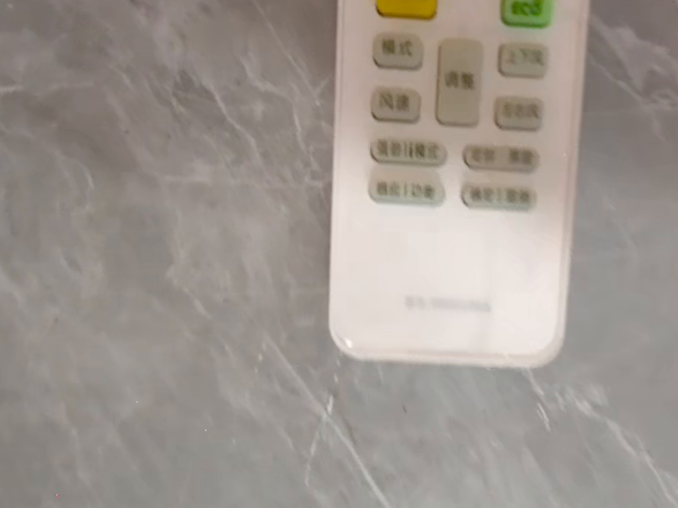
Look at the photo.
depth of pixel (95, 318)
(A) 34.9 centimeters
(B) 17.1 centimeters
(B) 17.1 centimeters
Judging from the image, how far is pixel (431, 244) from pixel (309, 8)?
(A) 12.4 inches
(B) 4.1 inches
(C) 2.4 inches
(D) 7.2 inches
(C) 2.4 inches
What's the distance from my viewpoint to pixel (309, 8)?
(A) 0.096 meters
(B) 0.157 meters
(B) 0.157 meters
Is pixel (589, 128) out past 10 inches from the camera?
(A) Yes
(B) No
(B) No
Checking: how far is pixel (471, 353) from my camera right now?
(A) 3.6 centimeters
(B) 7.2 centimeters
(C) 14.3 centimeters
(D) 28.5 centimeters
(C) 14.3 centimeters
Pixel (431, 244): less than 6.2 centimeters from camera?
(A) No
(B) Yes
(A) No
